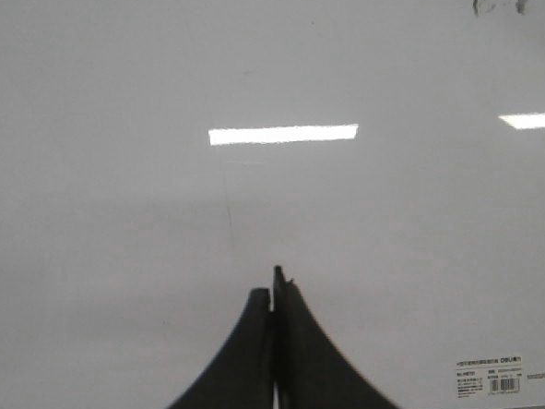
Query: Tell me the distance between the point at [254, 226] and the small printed label located at [492, 375]. [centimetres] Digits only.
Result: 20.3
Query: What's the depth of the small printed label located at [492, 375] in this frame? [centimetres] Digits only.
Result: 33.4
Query: Range to the point at [254, 226]? [centimetres] Digits only.
Result: 31.3
Query: depth from camera for the point at [508, 285]
[centimetres] Digits only.
Result: 32.3
